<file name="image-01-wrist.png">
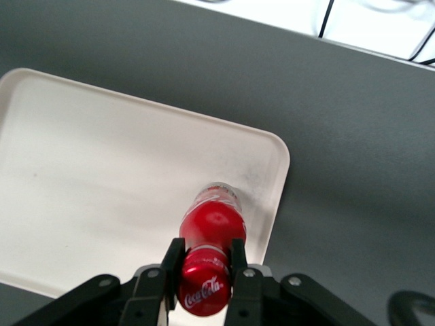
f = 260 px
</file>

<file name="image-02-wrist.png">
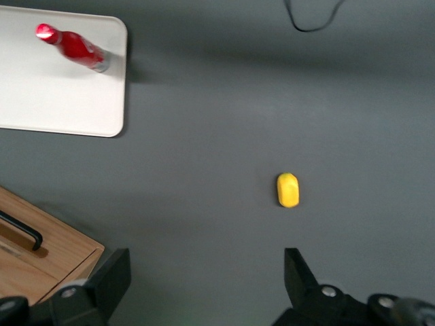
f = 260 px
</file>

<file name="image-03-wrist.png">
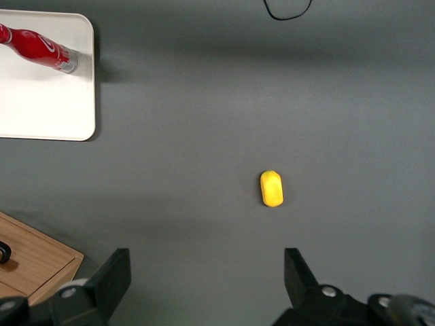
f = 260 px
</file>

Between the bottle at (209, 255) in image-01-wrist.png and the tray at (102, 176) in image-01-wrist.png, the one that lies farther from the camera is the tray.
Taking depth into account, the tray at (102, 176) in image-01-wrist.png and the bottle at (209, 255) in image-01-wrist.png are 0.254 m apart.
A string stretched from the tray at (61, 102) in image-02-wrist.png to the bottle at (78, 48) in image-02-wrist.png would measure 0.182 m.
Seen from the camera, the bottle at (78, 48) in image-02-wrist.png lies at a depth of 0.478 m.
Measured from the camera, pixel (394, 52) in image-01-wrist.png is 0.330 m away.
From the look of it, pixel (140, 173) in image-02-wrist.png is 0.629 m from the camera.
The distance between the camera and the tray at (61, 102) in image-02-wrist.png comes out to 0.606 m.
